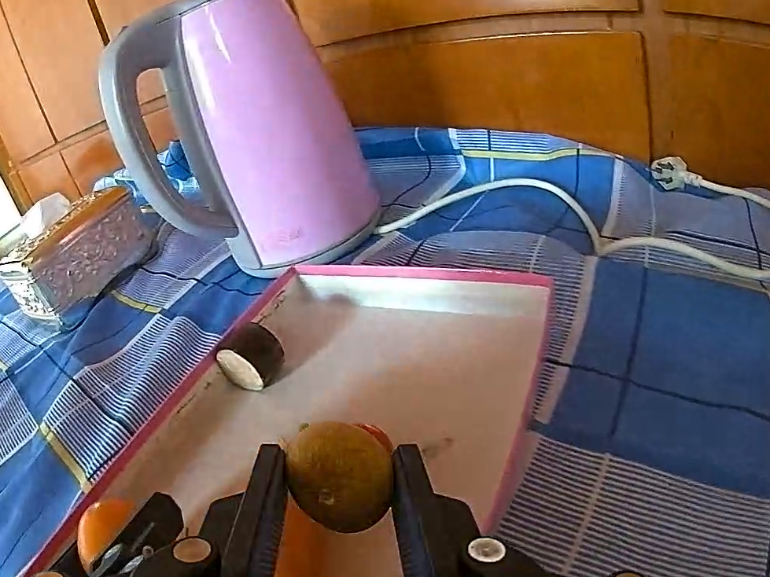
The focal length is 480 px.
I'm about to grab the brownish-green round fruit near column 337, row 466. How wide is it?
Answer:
0.025 meters.
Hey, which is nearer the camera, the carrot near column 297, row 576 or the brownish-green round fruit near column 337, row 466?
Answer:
The brownish-green round fruit.
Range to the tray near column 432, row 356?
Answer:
0.277 meters.
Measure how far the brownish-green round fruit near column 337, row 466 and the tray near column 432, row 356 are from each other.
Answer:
0.179 meters.
